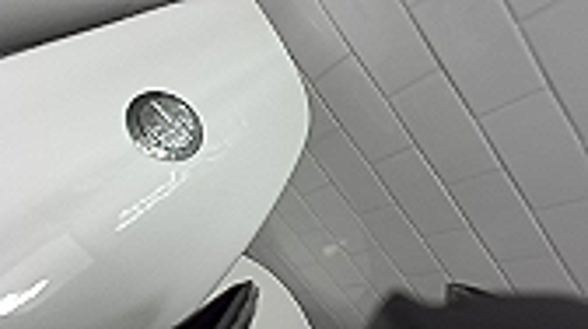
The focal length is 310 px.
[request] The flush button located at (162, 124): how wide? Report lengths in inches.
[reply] 2
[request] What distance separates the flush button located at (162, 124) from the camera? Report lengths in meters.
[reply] 0.23
